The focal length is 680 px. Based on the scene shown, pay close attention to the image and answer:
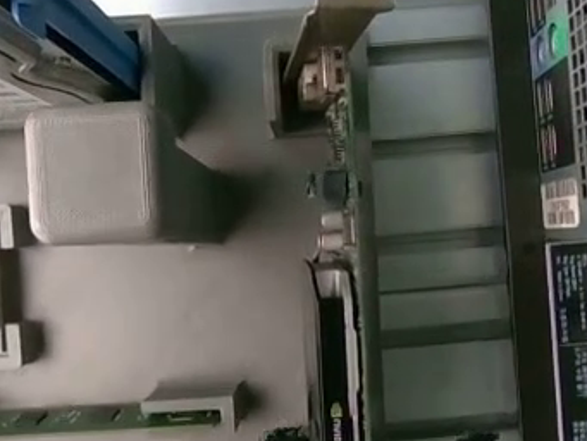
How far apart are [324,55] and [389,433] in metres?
0.163

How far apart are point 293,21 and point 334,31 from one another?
106 mm

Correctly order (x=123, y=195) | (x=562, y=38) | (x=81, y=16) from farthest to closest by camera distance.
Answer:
1. (x=562, y=38)
2. (x=81, y=16)
3. (x=123, y=195)

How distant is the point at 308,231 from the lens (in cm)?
28.2

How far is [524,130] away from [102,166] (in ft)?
0.594

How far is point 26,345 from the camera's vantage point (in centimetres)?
27.8

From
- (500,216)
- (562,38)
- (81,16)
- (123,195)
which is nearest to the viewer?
(123,195)

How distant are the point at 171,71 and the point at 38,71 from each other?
78 mm

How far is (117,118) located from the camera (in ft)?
0.470

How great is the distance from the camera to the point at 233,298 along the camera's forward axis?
0.930 ft

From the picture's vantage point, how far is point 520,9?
26.6 centimetres

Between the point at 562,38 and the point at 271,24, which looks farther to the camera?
the point at 271,24

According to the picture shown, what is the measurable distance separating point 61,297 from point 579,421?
8.58 inches

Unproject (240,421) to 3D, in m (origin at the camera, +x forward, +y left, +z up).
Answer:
(0.276, 0.022, -0.082)

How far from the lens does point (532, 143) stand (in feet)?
0.870

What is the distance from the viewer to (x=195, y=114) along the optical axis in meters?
0.286

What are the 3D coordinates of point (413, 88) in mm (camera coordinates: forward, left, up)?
(285, -51, 55)

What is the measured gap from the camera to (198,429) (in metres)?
0.255

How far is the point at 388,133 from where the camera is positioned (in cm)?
28.6

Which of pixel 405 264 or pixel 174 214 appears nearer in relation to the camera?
pixel 174 214

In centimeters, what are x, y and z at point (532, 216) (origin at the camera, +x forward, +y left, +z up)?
(26.5, -9.5, 0.2)

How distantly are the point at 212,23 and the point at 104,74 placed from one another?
80mm

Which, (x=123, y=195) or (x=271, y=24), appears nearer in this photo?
(x=123, y=195)
